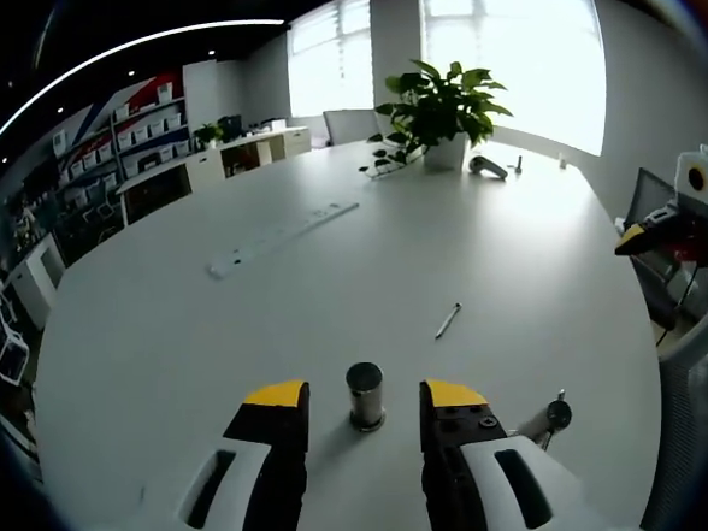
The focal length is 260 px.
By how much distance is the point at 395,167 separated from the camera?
727mm

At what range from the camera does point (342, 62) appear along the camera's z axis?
2.481 meters

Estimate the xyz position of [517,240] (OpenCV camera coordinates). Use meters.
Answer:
(0.269, -0.044, 0.359)

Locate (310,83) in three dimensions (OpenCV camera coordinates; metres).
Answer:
(-0.646, -2.621, 2.965)

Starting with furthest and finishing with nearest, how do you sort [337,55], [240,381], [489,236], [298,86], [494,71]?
[298,86]
[337,55]
[494,71]
[489,236]
[240,381]

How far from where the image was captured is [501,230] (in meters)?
0.386

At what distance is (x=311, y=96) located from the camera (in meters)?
3.073

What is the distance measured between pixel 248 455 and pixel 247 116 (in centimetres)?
557.6

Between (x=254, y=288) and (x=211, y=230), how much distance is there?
0.804 ft

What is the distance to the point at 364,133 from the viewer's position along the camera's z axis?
152.2 cm

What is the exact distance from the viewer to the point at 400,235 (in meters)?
0.381

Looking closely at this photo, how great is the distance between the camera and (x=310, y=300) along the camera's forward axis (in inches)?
10.75

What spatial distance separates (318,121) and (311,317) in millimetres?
3679

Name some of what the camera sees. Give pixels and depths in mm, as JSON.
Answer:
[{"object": "bare upright pin", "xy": [366, 396], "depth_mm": 125}]

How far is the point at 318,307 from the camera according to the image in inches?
10.40

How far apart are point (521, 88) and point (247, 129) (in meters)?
3.358

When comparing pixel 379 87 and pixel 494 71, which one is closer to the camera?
pixel 494 71

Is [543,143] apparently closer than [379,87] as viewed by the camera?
Yes
